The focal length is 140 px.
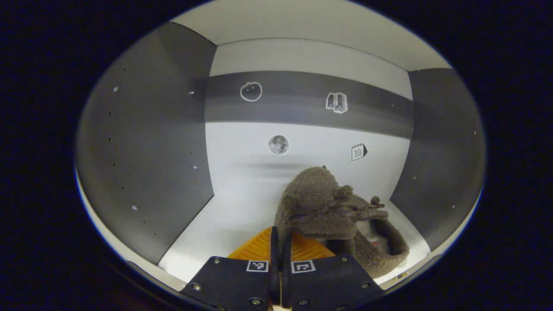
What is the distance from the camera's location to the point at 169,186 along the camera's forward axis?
5.96 inches

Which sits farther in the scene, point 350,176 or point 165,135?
point 350,176

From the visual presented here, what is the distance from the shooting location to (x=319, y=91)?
201 millimetres

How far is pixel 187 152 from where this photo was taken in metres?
0.193

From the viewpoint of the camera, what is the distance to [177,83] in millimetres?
130

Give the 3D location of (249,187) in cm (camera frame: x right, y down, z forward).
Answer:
(-5.7, 7.4, 27.9)

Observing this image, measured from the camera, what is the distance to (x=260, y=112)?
0.221 metres

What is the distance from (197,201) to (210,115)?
190 millimetres

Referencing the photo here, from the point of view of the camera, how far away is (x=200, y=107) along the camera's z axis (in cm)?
20.8

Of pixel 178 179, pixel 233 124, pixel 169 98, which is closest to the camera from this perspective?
pixel 169 98

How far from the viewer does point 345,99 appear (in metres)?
0.201

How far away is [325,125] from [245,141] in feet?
0.476

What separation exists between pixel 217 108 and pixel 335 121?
212mm

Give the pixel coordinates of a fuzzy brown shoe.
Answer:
(317, 203)

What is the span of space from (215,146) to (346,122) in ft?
0.819

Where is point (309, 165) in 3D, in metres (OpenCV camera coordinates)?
(0.061, 0.019, 0.254)

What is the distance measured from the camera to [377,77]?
172 mm

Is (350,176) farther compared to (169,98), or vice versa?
(350,176)

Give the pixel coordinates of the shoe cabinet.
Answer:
(143, 142)
